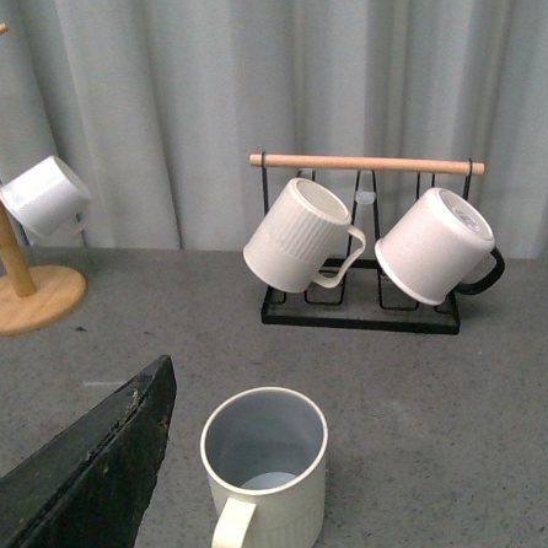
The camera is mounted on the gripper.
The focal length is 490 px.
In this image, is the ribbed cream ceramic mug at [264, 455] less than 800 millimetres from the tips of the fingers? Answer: yes
